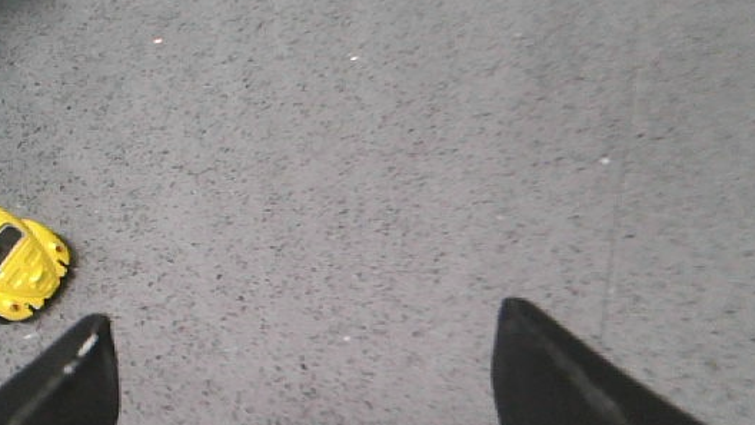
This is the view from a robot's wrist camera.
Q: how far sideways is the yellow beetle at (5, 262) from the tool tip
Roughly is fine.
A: Close to 14 centimetres to the left.
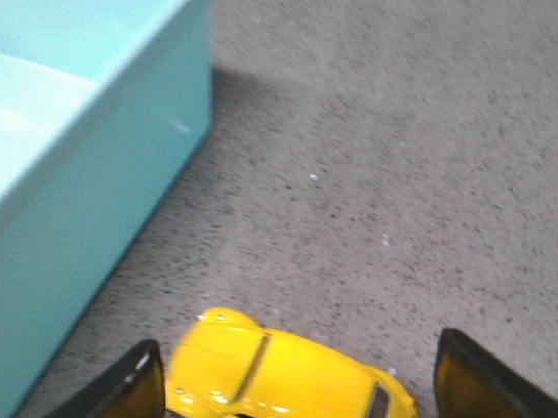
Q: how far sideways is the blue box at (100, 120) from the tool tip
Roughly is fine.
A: Close to 7 centimetres to the left.
